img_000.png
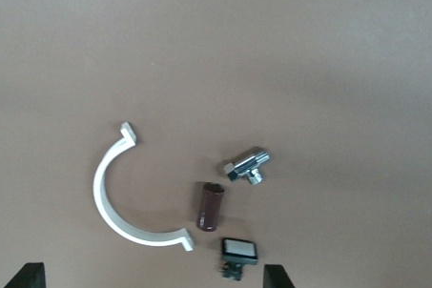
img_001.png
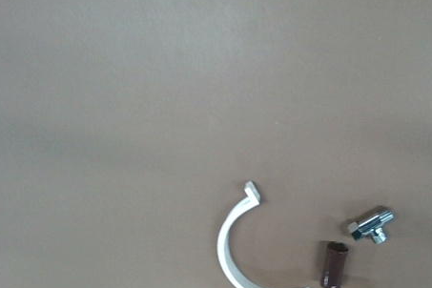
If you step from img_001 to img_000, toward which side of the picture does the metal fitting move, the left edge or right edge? left edge
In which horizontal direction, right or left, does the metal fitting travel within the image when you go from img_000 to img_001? right
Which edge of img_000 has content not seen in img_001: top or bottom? bottom
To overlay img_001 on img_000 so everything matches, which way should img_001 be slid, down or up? up
